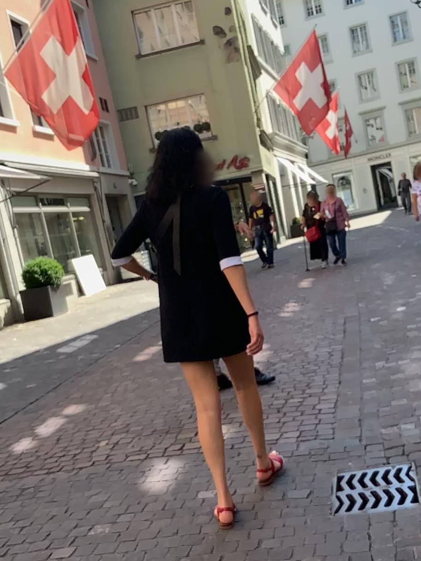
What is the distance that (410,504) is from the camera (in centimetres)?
304

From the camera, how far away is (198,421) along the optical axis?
3.20 m

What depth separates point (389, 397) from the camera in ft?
15.2

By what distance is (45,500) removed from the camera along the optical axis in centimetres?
387

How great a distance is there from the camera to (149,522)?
3350mm

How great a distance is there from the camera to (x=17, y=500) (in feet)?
12.9

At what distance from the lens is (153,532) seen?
322cm

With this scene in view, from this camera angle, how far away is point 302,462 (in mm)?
3762

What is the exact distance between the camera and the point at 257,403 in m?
3.61
